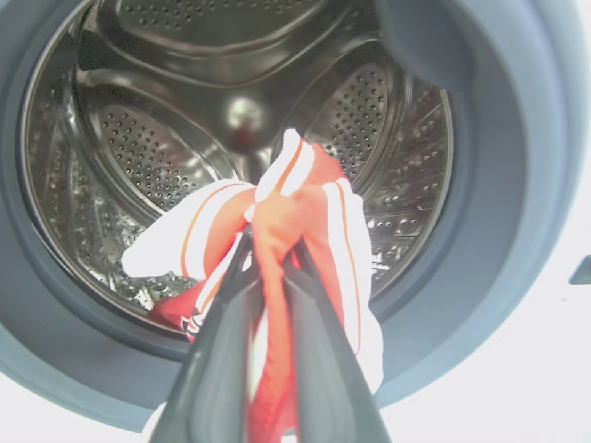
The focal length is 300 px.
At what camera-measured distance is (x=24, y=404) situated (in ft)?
0.616

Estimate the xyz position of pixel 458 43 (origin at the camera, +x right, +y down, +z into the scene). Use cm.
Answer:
(6.8, -7.4, 12.4)

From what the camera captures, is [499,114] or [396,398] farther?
[396,398]

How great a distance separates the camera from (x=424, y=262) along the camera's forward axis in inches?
9.74

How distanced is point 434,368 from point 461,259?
77 millimetres

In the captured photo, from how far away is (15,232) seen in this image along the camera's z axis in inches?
6.89

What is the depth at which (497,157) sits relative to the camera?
159 millimetres

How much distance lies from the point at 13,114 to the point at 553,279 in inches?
13.10

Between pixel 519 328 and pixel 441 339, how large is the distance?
0.161ft

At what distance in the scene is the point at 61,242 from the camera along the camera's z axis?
23.4 cm

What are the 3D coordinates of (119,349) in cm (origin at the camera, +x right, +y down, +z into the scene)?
(-14.4, 10.5, 23.9)

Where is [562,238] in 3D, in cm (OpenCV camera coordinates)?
(14.6, 0.9, 16.9)

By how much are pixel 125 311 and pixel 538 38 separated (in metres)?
0.334

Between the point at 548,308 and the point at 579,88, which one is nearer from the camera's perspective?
the point at 579,88

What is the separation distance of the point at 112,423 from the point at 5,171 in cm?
18.4

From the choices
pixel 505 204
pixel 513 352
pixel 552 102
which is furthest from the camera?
pixel 513 352

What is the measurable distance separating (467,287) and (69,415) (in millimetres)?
285

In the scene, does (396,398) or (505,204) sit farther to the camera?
(396,398)

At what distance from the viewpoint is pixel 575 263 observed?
0.178 metres

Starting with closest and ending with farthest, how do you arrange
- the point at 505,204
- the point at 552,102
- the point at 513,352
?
the point at 552,102 < the point at 505,204 < the point at 513,352

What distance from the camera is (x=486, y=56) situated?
121 millimetres

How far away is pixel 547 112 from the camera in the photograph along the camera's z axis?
0.128 m

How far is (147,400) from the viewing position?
21.8 centimetres
